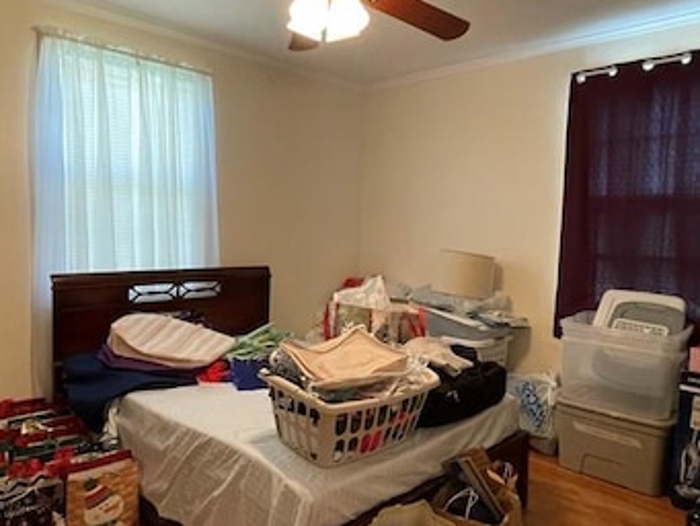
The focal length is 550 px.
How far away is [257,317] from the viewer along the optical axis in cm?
361

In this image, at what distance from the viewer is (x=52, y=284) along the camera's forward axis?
2.76 m

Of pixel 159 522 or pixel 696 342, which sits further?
pixel 696 342

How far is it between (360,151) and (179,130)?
60.5 inches

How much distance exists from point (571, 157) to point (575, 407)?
1.41 m

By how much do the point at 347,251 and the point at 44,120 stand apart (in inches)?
88.7

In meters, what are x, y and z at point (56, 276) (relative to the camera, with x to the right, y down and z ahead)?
(-1.47, 0.07, 2.78)

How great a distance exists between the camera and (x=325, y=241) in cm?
414

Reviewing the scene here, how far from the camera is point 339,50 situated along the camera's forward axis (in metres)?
3.47

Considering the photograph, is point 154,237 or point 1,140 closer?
point 1,140

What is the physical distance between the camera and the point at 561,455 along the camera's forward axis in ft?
9.83

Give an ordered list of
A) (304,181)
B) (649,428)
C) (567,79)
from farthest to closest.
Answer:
(304,181) > (567,79) > (649,428)

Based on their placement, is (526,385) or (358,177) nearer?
(526,385)

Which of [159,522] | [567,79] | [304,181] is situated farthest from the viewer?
[304,181]

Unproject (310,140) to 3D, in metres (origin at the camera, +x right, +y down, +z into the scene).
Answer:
(-0.27, -0.86, 3.97)

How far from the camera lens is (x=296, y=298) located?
13.1 ft

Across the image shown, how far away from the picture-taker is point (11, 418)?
8.38 ft

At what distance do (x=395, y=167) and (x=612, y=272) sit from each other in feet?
5.70

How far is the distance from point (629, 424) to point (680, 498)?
38 cm

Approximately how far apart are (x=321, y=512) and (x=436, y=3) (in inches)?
91.3

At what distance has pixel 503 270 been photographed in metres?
3.55

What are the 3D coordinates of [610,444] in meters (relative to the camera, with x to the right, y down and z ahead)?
(1.35, 0.94, 2.80)

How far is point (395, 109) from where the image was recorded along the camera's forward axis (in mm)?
4108
